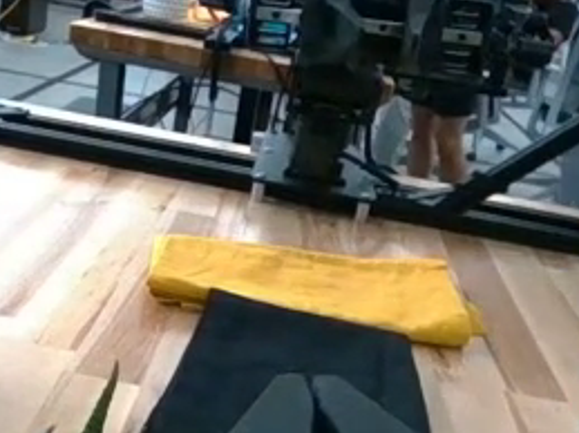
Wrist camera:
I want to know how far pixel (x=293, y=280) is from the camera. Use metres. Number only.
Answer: 0.548
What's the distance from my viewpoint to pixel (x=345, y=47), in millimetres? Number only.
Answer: 592
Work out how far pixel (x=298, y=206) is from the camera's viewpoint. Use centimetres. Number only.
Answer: 73.7
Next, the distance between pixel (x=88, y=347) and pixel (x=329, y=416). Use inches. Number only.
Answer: 14.2
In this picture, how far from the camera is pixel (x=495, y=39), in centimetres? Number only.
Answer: 55.1
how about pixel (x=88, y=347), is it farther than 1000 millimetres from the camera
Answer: No.
